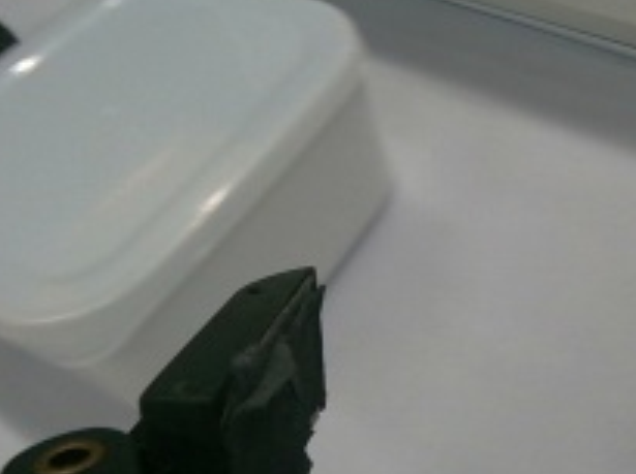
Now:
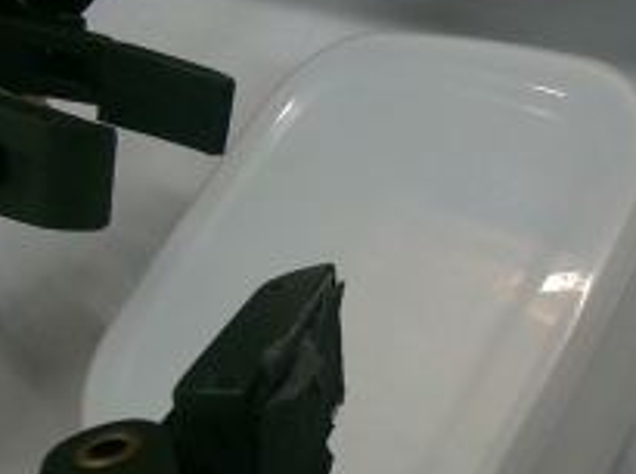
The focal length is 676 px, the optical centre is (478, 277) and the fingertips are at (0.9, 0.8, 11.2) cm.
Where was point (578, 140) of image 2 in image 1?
[298, 50]
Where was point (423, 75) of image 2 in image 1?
out of view
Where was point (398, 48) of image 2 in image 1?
out of view
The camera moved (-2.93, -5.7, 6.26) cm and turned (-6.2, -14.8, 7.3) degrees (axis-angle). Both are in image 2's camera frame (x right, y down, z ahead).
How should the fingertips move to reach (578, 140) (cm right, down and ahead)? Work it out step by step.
Same point in image 1: (298, 50)
Lens distortion: small
With the camera's turn undone = (298, 50) rotated by (6.2, 14.8, -7.3) degrees = (441, -10)
Disparity in y = -10 - 140 = -150 px
Pixels from centre = -10 - 277 = -287 px
Depth = (focal length * move down - pixels from centre * move ahead) / disparity = (676 * (-5.7) - (-287) * 6.26) / (-150) = (-3853.2 - (-1796.62)) / (-150) = -2056.58 / (-150) = 13.7 cm
Right of the camera = (x - centre x) * depth / focal length = (578 - 478) * 13.7 / 676 = 2.0 cm
Down from the camera = (y - centre y) * depth / focal length = (140 - 277) * 13.7 / 676 = -2.8 cm
Offset = (right, down, depth) - fingertips = (2.0, -2.8, 13.7) - (0.9, 0.8, 11.2) = (1.1, -3.6, 2.5) cm
Between the fingers? no
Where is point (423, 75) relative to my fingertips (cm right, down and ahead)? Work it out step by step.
Same point in image 1: out of view, so can't triangulate
Estimated depth ≈ 15.7 cm
Right of the camera = (x - centre x) * depth / focal length = (423 - 478) * 15.7 / 676 = -1.3 cm
Down from the camera = (y - centre y) * depth / focal length = (75 - 277) * 15.7 / 676 = -4.7 cm
Offset = (right, down, depth) - fingertips = (-1.3, -4.7, 15.7) - (0.9, 0.8, 11.2) = (-2.2, -5.5, 4.5) cm
Between the fingers? no
